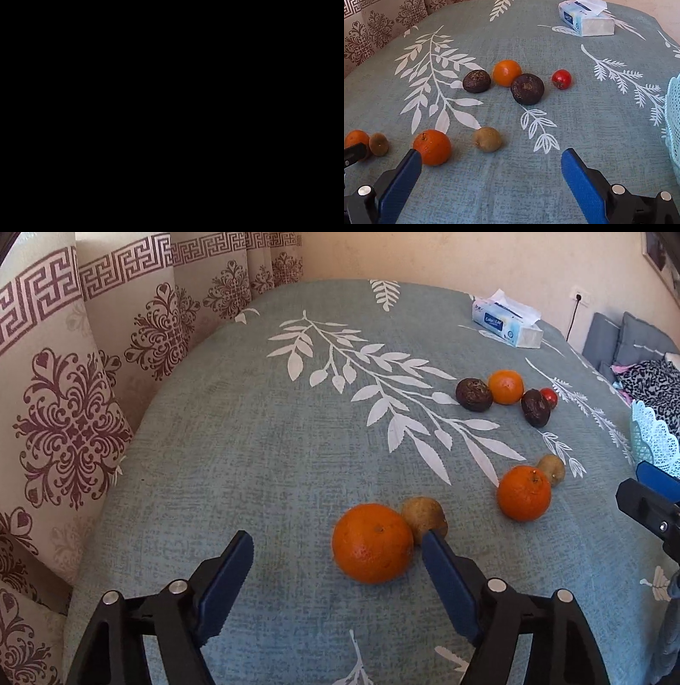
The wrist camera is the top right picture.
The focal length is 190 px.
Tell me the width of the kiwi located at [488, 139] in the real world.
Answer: 0.027 m
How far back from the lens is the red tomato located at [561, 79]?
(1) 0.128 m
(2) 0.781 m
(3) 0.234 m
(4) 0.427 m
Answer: (3)
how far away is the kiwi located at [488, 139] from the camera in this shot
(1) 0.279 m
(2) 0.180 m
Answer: (2)
